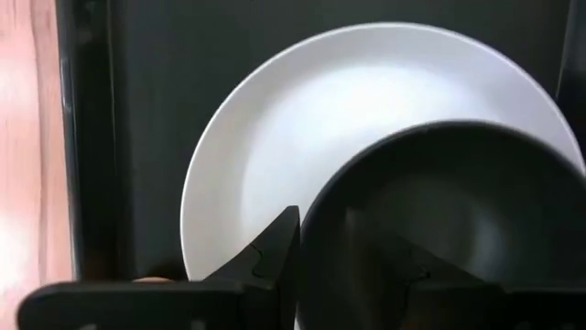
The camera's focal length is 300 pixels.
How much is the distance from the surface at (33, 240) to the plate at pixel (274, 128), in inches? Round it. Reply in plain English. Straight-line distance, the surface at (33, 240) to the plate at pixel (274, 128): 9 in.
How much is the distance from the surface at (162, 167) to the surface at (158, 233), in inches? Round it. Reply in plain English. Straight-line distance, the surface at (162, 167) to the surface at (158, 233): 2 in.
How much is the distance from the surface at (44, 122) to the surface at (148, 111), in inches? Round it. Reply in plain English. Straight-line distance, the surface at (44, 122) to the surface at (148, 111): 4 in.
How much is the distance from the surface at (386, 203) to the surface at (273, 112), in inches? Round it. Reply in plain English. Straight-line distance, the surface at (386, 203) to the surface at (273, 112): 4 in.
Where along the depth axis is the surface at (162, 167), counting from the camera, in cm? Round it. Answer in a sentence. The surface at (162, 167) lies at roughly 24 cm from the camera.
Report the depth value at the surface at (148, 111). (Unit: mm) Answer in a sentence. The surface at (148, 111) is at a depth of 240 mm.
